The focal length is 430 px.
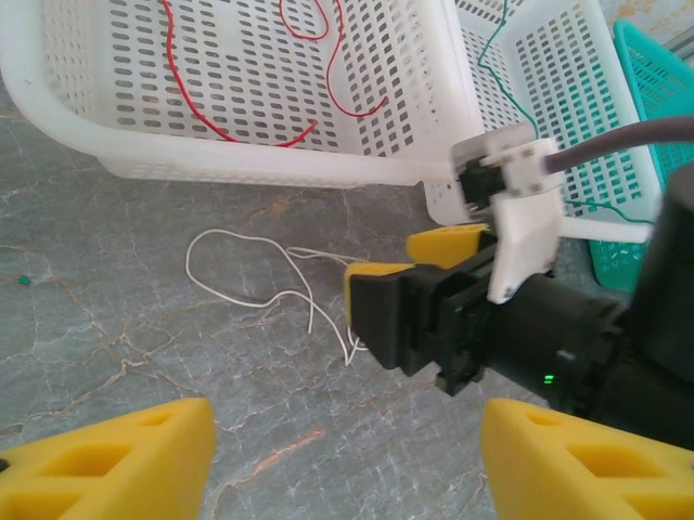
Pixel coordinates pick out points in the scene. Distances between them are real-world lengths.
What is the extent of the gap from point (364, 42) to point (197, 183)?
0.191 metres

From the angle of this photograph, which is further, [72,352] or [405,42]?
[405,42]

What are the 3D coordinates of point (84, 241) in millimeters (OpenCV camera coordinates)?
(-155, -12, 255)

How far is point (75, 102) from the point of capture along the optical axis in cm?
22.4

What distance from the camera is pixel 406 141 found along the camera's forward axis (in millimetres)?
329

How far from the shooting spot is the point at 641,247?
45.6 cm

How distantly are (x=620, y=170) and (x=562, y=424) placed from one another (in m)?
0.468

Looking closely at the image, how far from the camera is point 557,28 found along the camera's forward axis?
50.7 cm

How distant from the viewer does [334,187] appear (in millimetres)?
350

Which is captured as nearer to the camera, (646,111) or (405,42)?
(405,42)

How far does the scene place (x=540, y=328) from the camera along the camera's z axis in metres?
0.193

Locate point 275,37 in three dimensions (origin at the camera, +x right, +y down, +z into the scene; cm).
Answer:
(-5.6, -19.2, 36.3)

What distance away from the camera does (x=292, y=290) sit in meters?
0.314

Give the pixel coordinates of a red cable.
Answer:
(295, 140)

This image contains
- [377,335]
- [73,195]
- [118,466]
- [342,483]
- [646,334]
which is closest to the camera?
[118,466]

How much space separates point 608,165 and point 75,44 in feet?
1.622

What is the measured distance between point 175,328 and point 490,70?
17.49 inches

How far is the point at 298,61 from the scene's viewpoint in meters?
0.369
